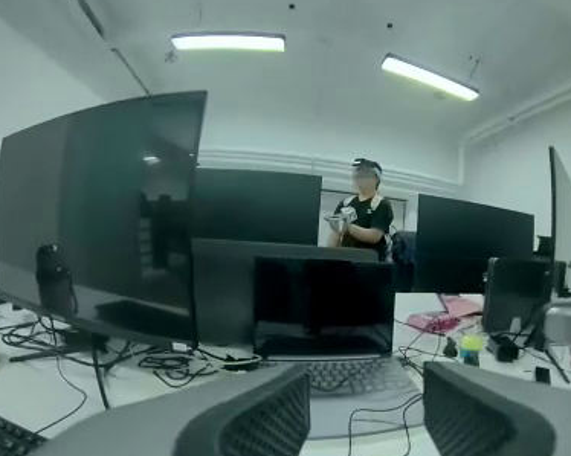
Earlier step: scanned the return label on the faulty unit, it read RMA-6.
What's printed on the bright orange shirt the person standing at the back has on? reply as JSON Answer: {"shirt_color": "black", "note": "the shirt is not orange"}
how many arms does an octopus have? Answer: Eight arms
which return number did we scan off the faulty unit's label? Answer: RMA-6
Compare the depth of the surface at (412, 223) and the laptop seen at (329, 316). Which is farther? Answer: the surface at (412, 223)
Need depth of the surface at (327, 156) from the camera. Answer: approximately 3.22 m
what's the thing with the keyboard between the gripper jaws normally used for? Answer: It's a laptop, used for computing work like typing, coding or browsing.
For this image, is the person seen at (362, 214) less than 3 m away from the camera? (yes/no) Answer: yes
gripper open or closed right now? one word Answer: Open
